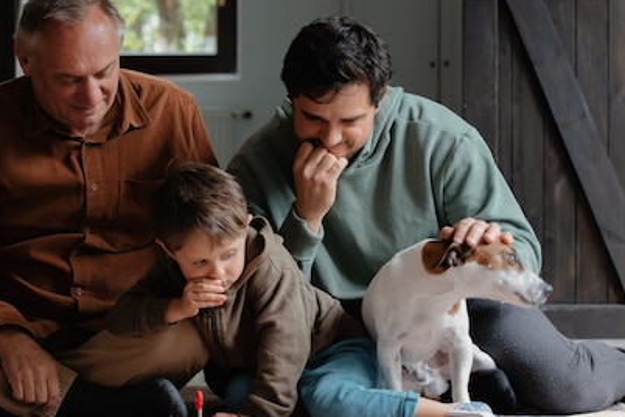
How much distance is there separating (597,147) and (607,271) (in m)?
0.42

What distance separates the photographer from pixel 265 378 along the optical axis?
2337mm

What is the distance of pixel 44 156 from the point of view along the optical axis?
8.53 feet

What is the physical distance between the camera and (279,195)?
8.58 ft

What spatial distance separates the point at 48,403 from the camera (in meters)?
2.44

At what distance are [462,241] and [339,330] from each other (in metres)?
0.35

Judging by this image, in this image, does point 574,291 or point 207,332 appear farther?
point 574,291

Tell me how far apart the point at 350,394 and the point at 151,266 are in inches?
16.9

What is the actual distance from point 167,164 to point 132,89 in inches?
6.5

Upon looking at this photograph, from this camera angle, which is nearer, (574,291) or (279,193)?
(279,193)

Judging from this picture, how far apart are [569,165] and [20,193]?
244 centimetres

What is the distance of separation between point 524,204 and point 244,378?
90.7 inches

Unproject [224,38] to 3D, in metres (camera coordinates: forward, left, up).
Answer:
(5.81, 0.37, 0.72)

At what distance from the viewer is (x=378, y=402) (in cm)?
231

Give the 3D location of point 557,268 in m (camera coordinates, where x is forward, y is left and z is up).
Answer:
(4.62, -0.81, -0.20)

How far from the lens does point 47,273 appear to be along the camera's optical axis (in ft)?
8.54

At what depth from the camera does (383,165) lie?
2618 millimetres

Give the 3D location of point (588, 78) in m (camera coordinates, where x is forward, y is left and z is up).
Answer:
(4.59, -0.91, 0.43)

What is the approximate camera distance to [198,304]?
2.28 metres

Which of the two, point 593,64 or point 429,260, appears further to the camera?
point 593,64

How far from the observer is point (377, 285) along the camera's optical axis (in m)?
2.42
